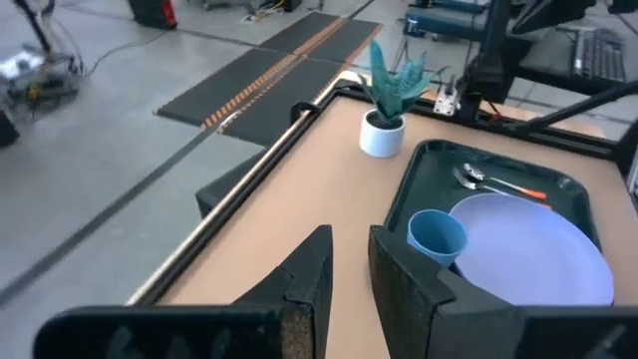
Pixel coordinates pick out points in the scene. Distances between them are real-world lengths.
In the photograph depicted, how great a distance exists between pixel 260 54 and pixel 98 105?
4.855ft

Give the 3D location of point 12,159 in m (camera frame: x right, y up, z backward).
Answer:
(-1.952, 0.149, -2.015)

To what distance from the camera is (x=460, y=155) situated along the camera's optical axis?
2.456 ft

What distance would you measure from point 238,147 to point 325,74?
3.909 feet

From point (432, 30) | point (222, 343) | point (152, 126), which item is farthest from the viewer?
point (152, 126)

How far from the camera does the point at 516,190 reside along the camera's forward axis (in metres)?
0.671

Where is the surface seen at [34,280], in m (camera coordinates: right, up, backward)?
(-1.289, -0.439, -1.431)

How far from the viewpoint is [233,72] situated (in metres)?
2.874

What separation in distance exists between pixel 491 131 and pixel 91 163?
2.224 meters

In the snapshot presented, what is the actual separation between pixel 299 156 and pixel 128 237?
1.321m

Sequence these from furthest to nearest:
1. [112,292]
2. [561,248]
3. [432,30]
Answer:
[112,292]
[432,30]
[561,248]

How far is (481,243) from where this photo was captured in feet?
1.800

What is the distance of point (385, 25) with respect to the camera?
3.820m

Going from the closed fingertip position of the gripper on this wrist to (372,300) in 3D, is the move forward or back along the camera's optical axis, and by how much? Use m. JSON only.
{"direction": "forward", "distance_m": 0.374}

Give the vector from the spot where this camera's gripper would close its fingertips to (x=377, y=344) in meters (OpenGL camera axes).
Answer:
(0.066, -0.202, -0.329)

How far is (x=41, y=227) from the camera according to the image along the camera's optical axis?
1640 mm

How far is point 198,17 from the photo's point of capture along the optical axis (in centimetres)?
387.9

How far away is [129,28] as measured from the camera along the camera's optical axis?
356.4 cm

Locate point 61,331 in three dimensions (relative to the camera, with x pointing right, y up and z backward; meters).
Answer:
(-0.029, -0.016, -0.035)

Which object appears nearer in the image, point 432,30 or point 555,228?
point 555,228

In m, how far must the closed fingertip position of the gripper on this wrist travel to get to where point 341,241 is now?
0.460

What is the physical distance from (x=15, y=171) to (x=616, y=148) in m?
2.816

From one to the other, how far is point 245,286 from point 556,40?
1.337 metres

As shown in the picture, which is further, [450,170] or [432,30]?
[432,30]

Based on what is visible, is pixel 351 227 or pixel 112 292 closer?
pixel 351 227

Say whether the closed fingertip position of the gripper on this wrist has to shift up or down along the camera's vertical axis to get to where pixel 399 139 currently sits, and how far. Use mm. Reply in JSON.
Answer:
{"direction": "up", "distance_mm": 117}

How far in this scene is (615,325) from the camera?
3.5cm
